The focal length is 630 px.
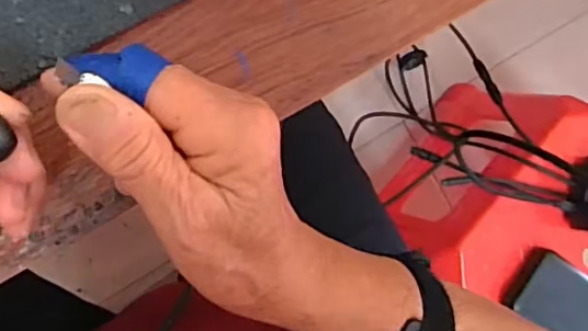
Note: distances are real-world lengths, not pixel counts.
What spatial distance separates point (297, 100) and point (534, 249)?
405 millimetres

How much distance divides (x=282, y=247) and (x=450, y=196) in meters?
0.48

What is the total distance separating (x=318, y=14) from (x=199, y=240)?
162mm

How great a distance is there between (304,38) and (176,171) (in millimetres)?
142

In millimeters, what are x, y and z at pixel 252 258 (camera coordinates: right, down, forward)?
(-15, 34, 229)

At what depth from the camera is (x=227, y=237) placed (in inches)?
8.62

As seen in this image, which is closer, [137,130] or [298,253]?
[137,130]

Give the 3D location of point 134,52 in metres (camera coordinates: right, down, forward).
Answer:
(-0.058, -0.041, 0.223)

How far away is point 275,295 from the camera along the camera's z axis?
24.0 cm

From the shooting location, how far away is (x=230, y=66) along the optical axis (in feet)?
1.04

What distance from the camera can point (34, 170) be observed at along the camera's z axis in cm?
21.6

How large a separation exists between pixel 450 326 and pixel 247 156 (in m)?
0.14

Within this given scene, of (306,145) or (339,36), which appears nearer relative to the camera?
(339,36)

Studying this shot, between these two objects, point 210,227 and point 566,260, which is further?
point 566,260

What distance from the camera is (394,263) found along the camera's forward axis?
29.5cm

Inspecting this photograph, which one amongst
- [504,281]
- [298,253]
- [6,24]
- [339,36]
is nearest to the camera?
[298,253]

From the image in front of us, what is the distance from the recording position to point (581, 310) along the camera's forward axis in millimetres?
634

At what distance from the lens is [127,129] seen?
0.671 feet

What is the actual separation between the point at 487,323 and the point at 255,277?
0.463ft

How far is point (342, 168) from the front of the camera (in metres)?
0.48

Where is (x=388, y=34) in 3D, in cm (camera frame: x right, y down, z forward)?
(5.1, -7.1, 34.1)

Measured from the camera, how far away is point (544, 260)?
63.2cm

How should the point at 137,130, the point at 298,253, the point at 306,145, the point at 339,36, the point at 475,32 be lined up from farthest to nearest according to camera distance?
the point at 475,32, the point at 306,145, the point at 339,36, the point at 298,253, the point at 137,130
